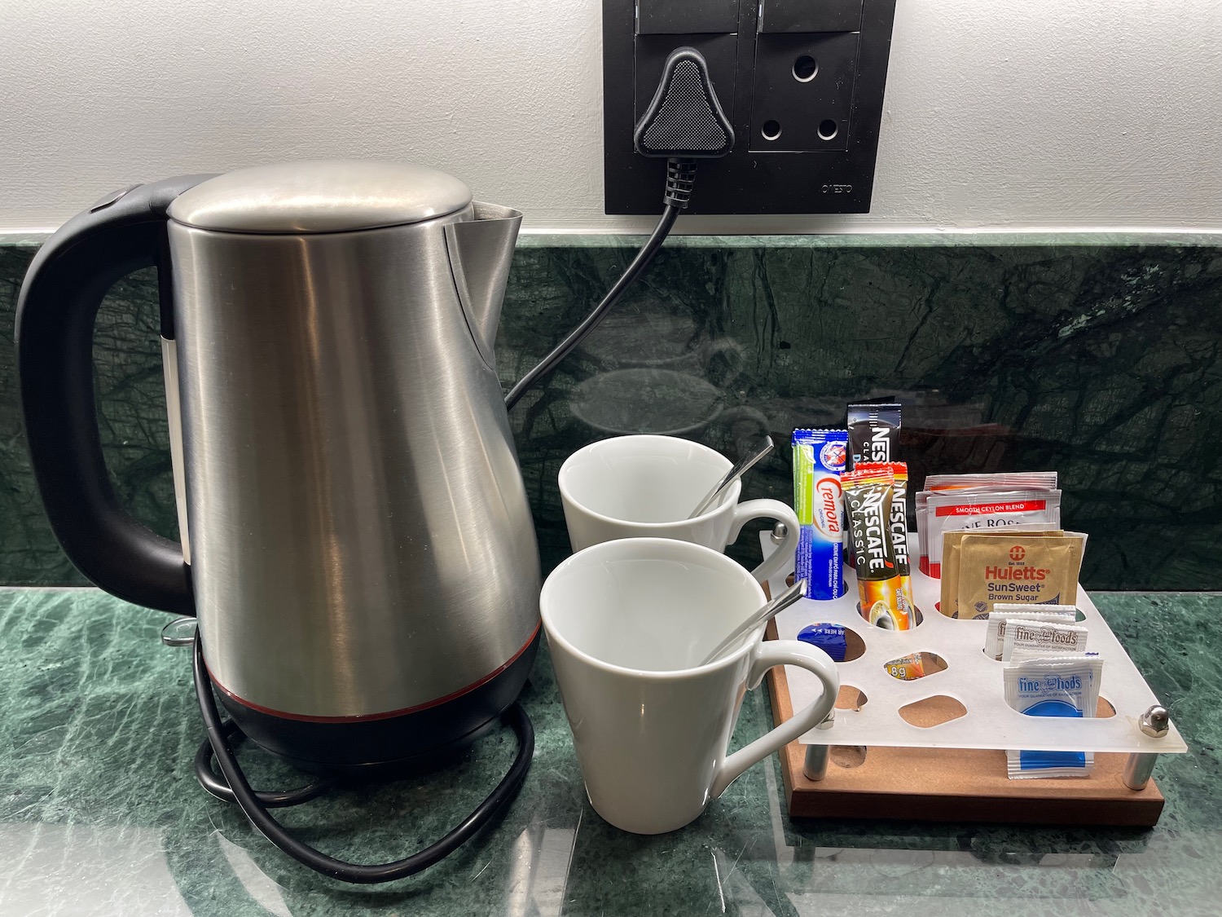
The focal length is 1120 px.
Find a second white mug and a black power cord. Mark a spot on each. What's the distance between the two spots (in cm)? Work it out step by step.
Second white mug: at (660, 496), depth: about 56.0 cm
Black power cord: at (657, 134), depth: about 49.9 cm
Offset across the image: about 16.4 cm
Depth offset = 56.0 - 49.9 = 6.1 cm
Distance = sqrt(offset across the image^2 + depth offset^2) = sqrt(16.4^2 + 6.1^2) = 17.5 cm
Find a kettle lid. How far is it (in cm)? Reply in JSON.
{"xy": [320, 198], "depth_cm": 38.6}
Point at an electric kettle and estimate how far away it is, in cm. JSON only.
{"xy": [305, 450], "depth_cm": 40.3}
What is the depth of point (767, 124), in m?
0.508
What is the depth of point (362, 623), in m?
0.424
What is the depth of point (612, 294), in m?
0.524
